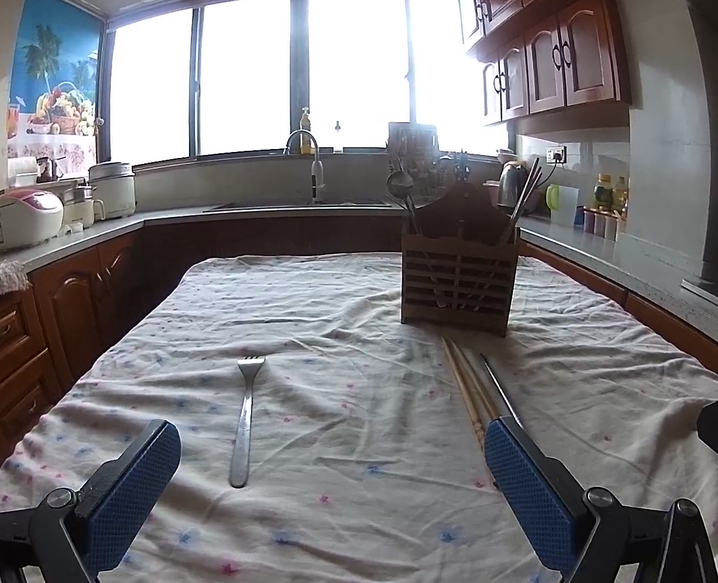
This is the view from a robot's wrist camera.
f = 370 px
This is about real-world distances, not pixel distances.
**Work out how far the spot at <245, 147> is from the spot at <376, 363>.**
about 2.04 m

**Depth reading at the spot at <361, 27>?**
about 1.85 m

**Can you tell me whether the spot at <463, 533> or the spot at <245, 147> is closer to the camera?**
the spot at <463, 533>

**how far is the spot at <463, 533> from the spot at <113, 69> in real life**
about 2.85 m

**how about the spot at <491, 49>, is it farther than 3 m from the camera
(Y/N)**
N

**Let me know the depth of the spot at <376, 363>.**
about 0.37 m

